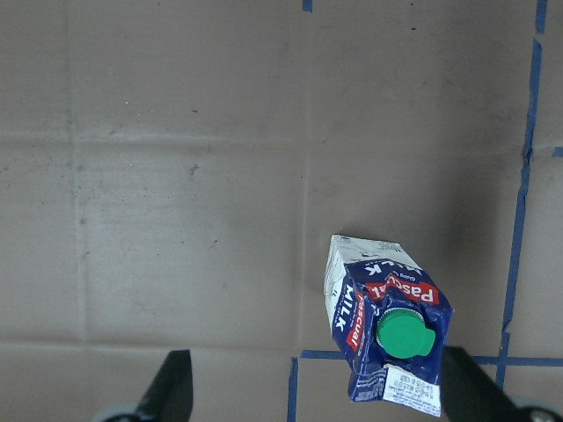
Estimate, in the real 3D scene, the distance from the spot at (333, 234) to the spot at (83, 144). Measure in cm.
about 28.9 cm
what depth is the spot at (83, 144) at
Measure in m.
about 0.440 m
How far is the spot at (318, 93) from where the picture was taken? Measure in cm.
about 42.6 cm
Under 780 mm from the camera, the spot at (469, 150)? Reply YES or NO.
YES
